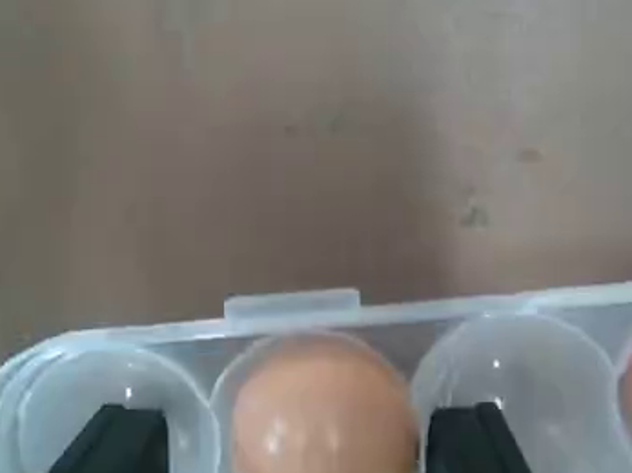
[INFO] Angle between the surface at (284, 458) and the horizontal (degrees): 16 degrees
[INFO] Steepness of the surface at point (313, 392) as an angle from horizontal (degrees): 44 degrees
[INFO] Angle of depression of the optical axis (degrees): 80 degrees
